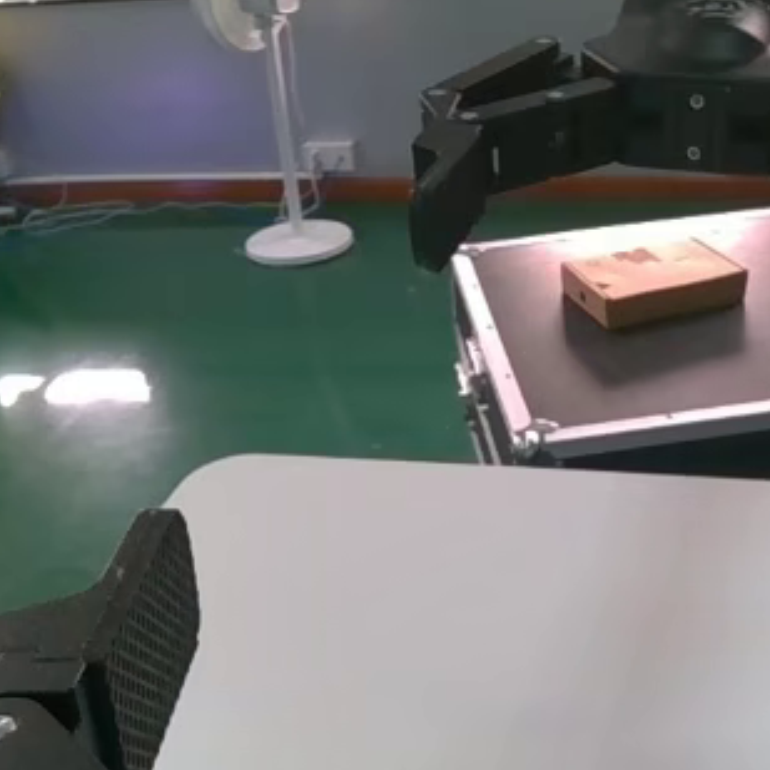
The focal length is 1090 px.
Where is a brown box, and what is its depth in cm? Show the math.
Position in the image: (661, 282)
Opposite edges: (570, 299), (744, 267)
Span in the image = √((744 − 570)² + (299 − 267)²) = 177 px
Actual span ≈ 27.1 cm
Distance from the camera = focal length × actual span ÷ span in the image = 1090 × 27.1 ÷ 177 = 166.9 cm
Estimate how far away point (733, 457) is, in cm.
142.8
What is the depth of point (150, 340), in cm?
296.6
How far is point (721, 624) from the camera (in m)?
0.70
